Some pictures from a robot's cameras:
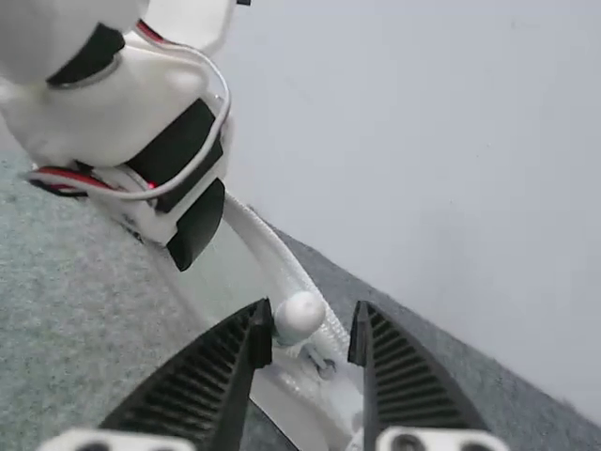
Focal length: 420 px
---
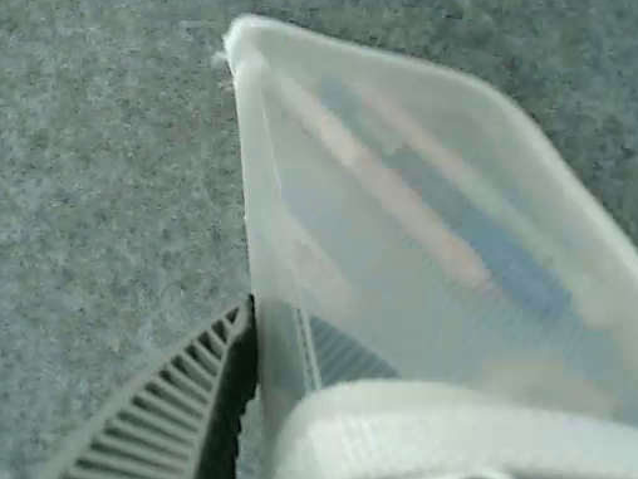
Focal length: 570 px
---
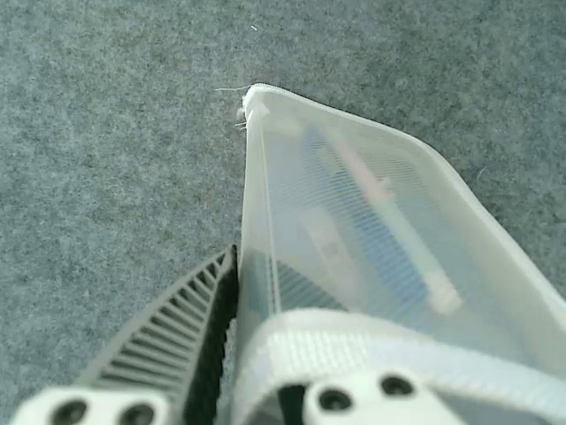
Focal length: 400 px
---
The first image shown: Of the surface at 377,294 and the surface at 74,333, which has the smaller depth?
The surface at 74,333 is closer to the camera.
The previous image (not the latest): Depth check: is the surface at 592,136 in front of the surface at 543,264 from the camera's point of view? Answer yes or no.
no
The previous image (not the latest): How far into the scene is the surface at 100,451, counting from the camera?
It's 83 mm away.
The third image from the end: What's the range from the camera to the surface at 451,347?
Estimated at 468 mm.
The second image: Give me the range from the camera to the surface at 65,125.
Close to 265 mm.
